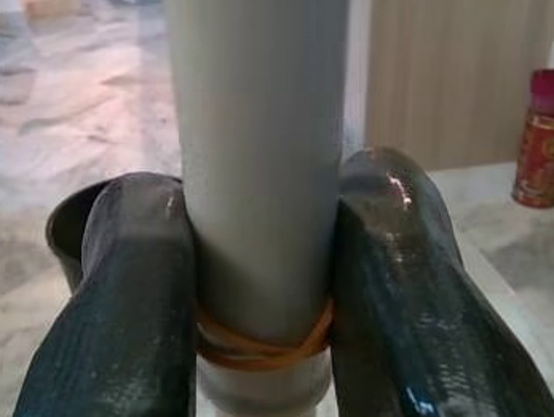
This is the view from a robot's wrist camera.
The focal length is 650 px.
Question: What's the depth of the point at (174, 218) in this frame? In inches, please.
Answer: ~3.1 inches.

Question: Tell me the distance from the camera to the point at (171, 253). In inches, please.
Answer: ~2.9 inches.

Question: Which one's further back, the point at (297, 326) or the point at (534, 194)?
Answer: The point at (534, 194).

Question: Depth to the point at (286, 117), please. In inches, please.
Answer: ~2.8 inches.

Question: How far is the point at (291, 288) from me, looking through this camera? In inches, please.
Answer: ~3.3 inches.

